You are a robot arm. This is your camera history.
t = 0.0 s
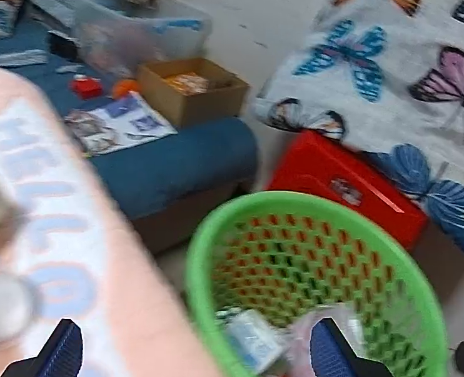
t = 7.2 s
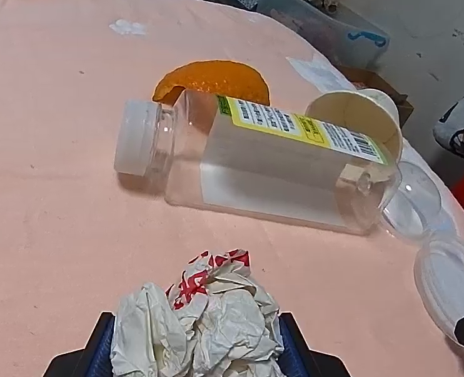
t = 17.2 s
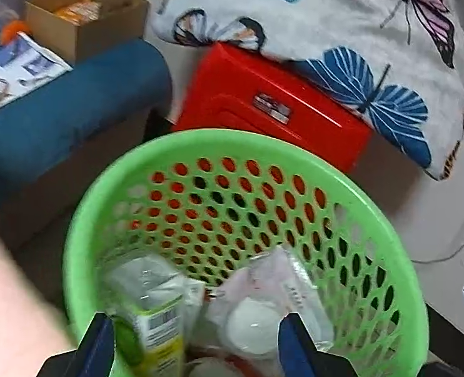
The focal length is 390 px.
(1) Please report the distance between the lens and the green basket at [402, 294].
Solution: about 11.5 inches
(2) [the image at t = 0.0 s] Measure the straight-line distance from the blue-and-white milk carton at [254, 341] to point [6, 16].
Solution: about 65.6 inches
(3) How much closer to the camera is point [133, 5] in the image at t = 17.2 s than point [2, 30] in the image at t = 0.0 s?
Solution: 16.2 inches
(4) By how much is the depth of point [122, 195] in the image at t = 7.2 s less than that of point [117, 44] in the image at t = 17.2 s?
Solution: 28.3 inches
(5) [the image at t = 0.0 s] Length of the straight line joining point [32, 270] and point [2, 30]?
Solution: about 60.2 inches
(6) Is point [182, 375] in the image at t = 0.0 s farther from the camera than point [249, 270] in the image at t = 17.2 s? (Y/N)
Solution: N
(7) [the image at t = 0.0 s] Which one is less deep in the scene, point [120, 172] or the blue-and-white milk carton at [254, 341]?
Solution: the blue-and-white milk carton at [254, 341]
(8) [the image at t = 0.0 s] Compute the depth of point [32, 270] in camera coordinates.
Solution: about 9.9 inches
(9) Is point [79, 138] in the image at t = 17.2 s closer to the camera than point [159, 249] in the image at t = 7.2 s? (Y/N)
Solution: N
